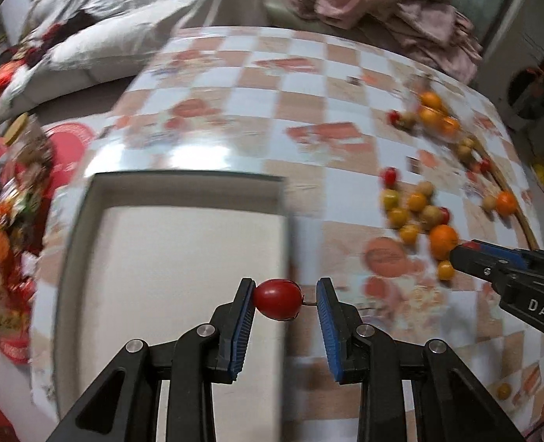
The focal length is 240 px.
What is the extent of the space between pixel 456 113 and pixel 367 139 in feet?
0.704

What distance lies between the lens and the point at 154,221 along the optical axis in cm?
22.1

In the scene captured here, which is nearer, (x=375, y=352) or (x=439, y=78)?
(x=375, y=352)

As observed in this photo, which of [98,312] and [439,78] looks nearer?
[98,312]

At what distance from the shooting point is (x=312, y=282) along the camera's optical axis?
206mm

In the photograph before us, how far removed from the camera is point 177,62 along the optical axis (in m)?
0.342

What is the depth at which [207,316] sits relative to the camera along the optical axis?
0.186 metres

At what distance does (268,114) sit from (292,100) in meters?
0.044

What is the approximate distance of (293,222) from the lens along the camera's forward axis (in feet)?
0.747

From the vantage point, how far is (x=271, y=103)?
0.294 metres

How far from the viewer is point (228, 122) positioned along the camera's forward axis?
278mm

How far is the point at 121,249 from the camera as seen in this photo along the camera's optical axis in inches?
8.13

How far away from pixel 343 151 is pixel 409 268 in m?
0.151

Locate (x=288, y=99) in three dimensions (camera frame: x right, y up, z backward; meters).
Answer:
(0.021, 0.166, -0.299)

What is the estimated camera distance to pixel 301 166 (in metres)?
0.254

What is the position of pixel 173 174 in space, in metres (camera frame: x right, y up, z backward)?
(-0.093, 0.044, -0.211)

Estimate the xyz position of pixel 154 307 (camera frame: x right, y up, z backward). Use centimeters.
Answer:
(-10.5, -7.6, -18.5)

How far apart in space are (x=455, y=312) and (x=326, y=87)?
0.347 m

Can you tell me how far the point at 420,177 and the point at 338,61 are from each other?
0.263 meters

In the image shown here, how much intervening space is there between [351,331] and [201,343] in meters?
0.051

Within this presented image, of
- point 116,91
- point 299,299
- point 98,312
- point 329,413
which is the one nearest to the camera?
point 299,299

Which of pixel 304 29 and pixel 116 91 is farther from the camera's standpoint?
pixel 116 91

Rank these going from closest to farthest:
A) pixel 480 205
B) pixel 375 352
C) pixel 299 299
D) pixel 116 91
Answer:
pixel 375 352 < pixel 299 299 < pixel 480 205 < pixel 116 91
